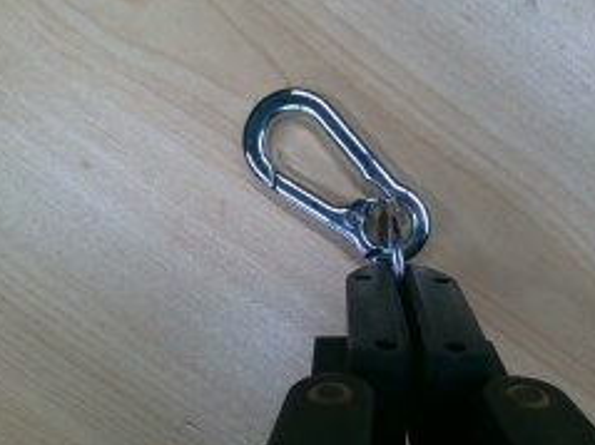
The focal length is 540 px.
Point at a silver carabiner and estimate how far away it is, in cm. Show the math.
Position in the image: (344, 220)
Endpoints: (258, 105), (409, 256)
Apparent span = √((409 - 258)² + (256 - 105)²) = 214 px
Real span ≈ 4.9 cm
Depth = focal length · real span / apparent span = 540 · 4.9 / 214 = 12.4 cm
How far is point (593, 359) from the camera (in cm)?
12.9
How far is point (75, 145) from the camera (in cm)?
12.9
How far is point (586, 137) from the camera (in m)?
0.12
